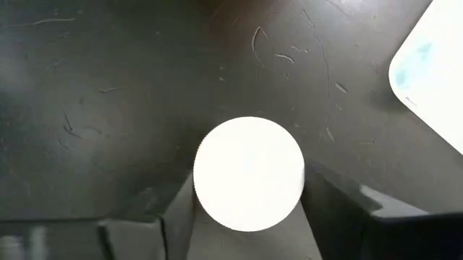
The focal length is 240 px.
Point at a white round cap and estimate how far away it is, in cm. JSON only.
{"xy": [248, 170], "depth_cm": 9.0}
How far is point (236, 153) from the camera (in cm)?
9.1
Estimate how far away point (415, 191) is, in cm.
16.9
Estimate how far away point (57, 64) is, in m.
0.150
